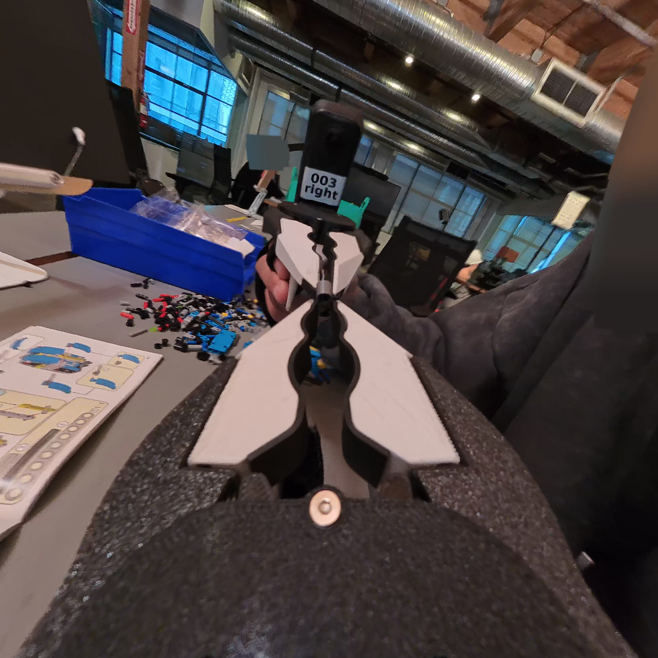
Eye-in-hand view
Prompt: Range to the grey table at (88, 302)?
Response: 37 cm

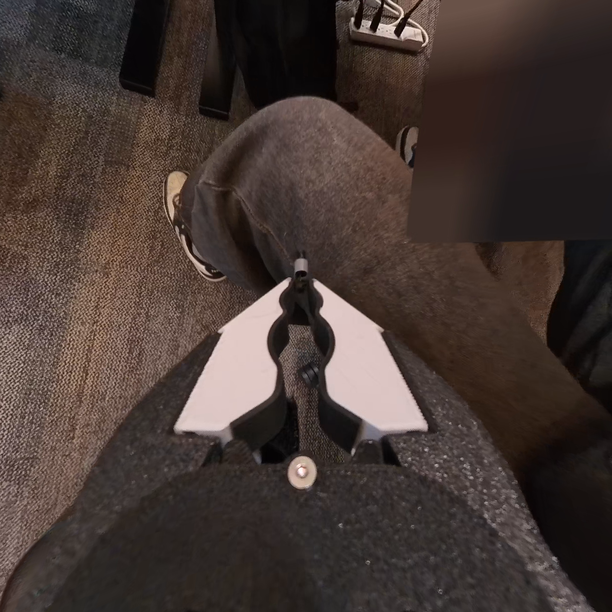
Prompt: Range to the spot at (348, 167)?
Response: 14 cm

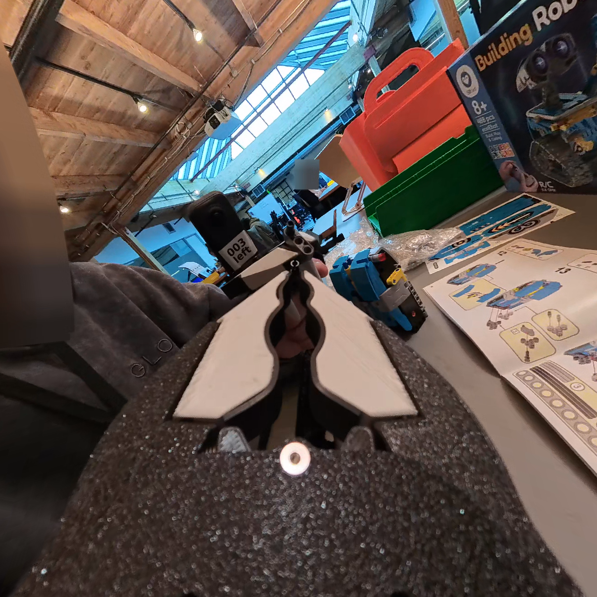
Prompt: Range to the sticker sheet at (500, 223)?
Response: 38 cm

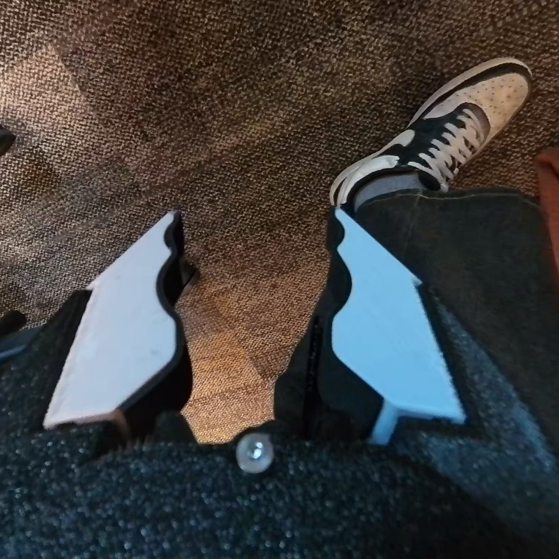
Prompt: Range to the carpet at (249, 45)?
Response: 43 cm

